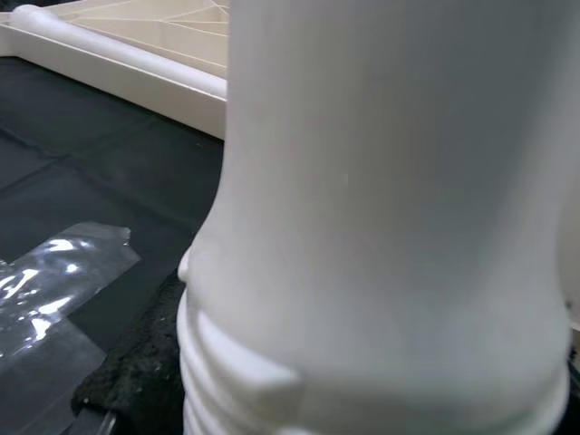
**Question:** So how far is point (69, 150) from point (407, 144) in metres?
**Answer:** approx. 0.302 m

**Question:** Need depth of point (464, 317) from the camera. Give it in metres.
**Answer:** approx. 0.077 m

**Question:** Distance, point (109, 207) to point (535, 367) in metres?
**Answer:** approx. 0.246 m

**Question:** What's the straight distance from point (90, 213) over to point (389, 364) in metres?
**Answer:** approx. 0.231 m

